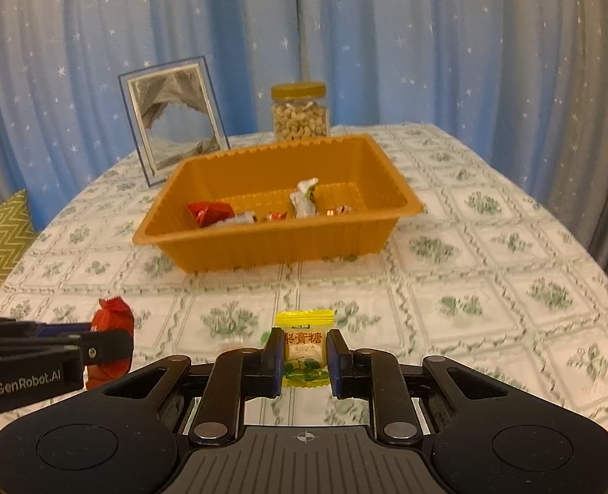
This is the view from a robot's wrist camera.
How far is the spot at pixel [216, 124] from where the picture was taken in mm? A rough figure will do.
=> 572 mm
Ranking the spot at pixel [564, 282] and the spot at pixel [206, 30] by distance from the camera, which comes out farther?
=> The spot at pixel [206, 30]
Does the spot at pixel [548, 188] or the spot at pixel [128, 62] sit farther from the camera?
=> The spot at pixel [548, 188]
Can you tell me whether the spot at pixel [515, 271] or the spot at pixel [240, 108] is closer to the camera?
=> The spot at pixel [515, 271]
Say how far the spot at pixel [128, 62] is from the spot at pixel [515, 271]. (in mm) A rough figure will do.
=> 968 mm
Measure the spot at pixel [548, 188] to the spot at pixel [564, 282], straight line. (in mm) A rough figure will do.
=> 971 mm
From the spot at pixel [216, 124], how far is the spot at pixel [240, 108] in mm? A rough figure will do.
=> 274 mm
